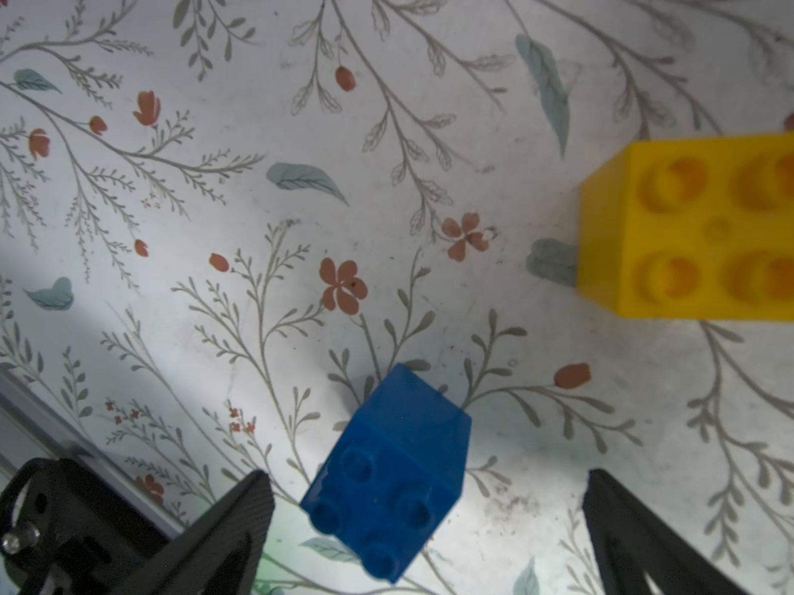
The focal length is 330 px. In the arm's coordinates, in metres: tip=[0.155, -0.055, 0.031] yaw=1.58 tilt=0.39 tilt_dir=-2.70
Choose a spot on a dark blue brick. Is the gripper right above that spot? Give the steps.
Dark blue brick: pixel (392, 464)
Where the gripper would land: (424, 486)
Offset right in the image ≈ -0.006 m
Offset up in the image ≈ 0.014 m
Image right, in the arm's axes = (cos(yaw), sin(yaw)) = (cos(1.58), sin(1.58)) = (-0.009, 1.000)
Image up, in the arm's axes = (-sin(yaw), cos(yaw)) = (-1.000, -0.009)
Move = offset right × image right + offset up × image up = -0.006 × (-0.009, 1.000) + 0.014 × (-1.000, -0.009) = (-0.014, -0.006) m
New position = tip + move = (0.155, -0.055) + (-0.014, -0.006) = (0.141, -0.061) m
Distance to move = √((-0.014)² + (-0.006)²) = 0.015 m
Lined up (within 0.02 m)? 0.015 < 0.02, so yes
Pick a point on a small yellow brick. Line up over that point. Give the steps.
Small yellow brick: pixel (701, 227)
Where the gripper would land: (424, 486)
Offset right in the image ≈ 0.057 m
Offset up in the image ≈ 0.066 m
Image right, in the arm's axes = (cos(yaw), sin(yaw)) = (cos(1.58), sin(1.58)) = (-0.009, 1.000)
Image up, in the arm's axes = (-sin(yaw), cos(yaw)) = (-1.000, -0.009)
Move = offset right × image right + offset up × image up = 0.057 × (-0.009, 1.000) + 0.066 × (-1.000, -0.009) = (-0.067, 0.056) m
New position = tip + move = (0.155, -0.055) + (-0.067, 0.056) = (0.088, 0.001) m
Distance to move = √((-0.067)² + 0.056²) = 0.087 m
Lined up before the move (within 0.02 m)? 0.087 ≥ 0.02, so no
